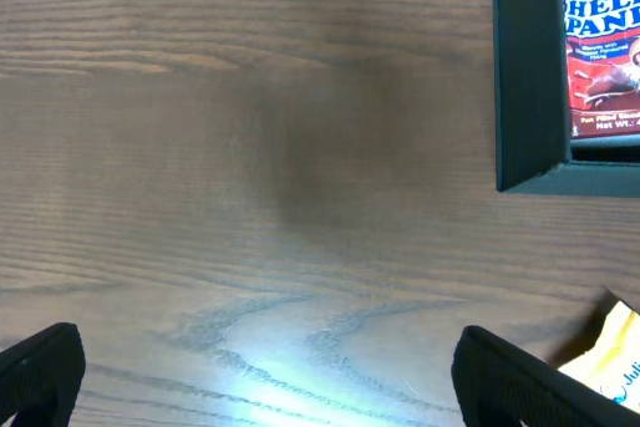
What distance lies between the packet at pixel [616, 369] and the tips of the gripper? Tell me briefly. Answer: The straight-line distance between the gripper tips and the packet at pixel [616, 369] is 28 centimeters.
